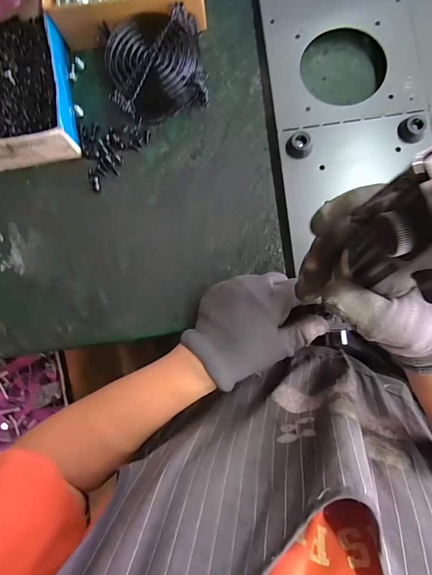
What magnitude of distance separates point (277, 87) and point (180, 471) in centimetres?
36.5

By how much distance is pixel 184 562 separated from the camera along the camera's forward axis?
183 millimetres

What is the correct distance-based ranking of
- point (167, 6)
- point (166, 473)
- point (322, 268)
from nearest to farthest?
point (322, 268), point (166, 473), point (167, 6)

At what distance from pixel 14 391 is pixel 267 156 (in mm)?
511

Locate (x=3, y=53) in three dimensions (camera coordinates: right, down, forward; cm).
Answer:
(-22.7, -25.1, 36.9)

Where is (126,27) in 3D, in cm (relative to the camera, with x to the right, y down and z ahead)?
(-9.1, -26.4, 34.7)

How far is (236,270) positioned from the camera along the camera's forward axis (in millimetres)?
353

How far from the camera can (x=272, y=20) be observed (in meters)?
0.358

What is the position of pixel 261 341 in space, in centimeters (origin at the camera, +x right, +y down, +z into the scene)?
(3.7, 4.4, 27.7)

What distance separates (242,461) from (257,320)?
10.5 cm

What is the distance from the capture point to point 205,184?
0.362 meters

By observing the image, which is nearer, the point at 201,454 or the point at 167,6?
the point at 201,454

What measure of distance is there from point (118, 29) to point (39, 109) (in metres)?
0.116

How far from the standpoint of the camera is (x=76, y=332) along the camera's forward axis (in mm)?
363

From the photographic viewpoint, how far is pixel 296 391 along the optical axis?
34.3 centimetres

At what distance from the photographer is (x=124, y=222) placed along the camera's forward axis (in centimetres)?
36.2

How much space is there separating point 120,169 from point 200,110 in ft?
0.357

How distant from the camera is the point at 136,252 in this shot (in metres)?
0.361

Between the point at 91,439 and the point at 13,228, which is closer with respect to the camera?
the point at 91,439

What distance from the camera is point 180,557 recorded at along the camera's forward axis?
0.605 ft

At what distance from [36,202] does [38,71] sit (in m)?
0.135

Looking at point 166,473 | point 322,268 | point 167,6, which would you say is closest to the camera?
point 322,268

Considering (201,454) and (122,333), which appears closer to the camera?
(201,454)
